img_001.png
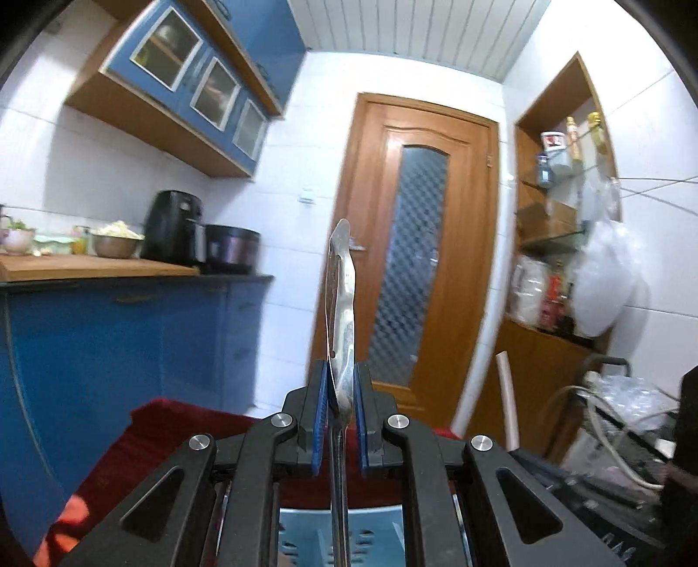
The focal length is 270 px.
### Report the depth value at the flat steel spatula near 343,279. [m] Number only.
0.132

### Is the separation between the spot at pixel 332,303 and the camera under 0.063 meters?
no

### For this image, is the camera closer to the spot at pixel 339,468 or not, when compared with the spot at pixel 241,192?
yes

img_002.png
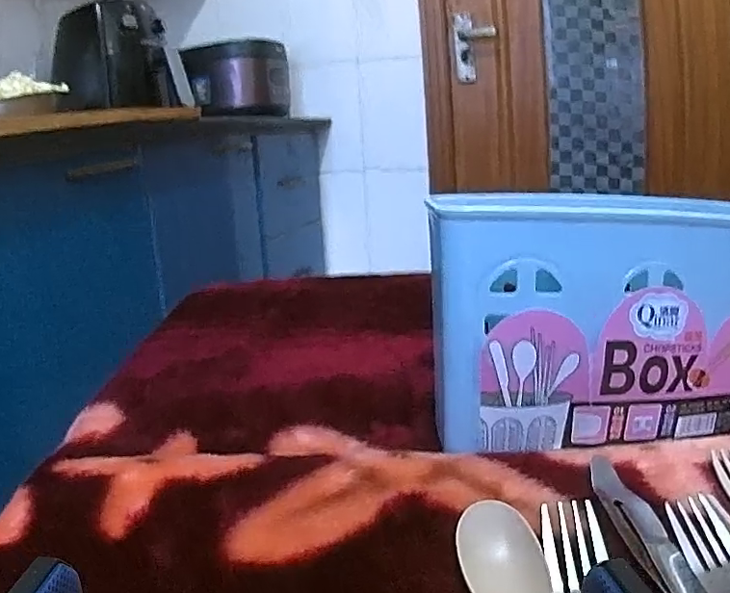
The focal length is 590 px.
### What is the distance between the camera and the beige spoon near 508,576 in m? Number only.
0.168

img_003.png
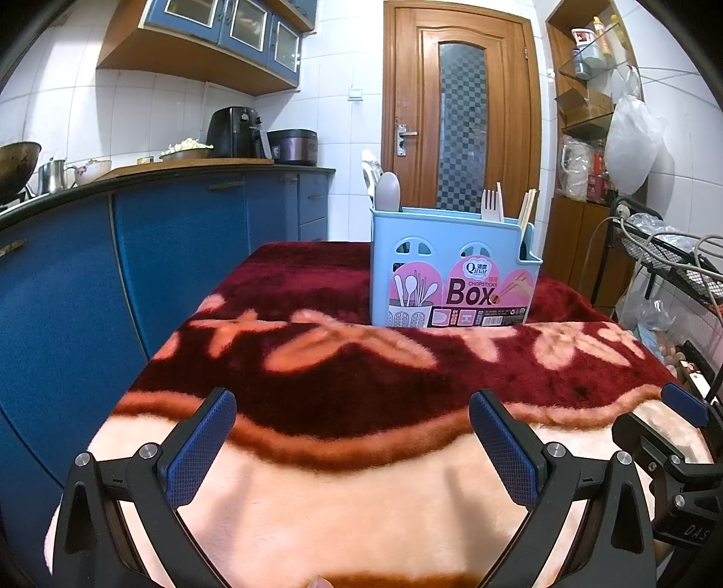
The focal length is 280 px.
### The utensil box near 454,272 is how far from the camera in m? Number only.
0.249

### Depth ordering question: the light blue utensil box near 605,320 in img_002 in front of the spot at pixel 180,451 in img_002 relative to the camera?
yes

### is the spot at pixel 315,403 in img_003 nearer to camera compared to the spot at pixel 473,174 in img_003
yes

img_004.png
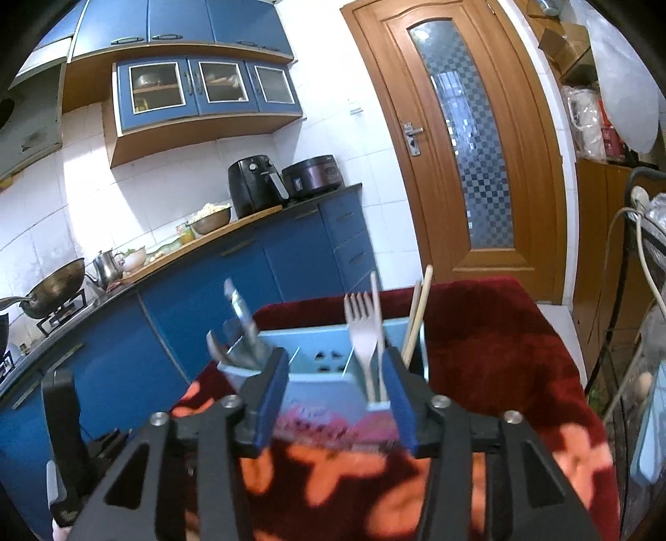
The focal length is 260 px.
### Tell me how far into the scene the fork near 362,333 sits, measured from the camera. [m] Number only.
0.220

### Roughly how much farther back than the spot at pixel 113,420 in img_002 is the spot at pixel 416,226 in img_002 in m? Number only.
1.254

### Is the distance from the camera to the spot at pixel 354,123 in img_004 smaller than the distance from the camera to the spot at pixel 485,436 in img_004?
no

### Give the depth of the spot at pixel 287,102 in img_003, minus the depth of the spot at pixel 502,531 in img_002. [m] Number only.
1.087

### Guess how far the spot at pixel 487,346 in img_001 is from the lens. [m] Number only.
1.263

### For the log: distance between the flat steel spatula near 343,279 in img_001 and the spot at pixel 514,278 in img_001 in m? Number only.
1.218

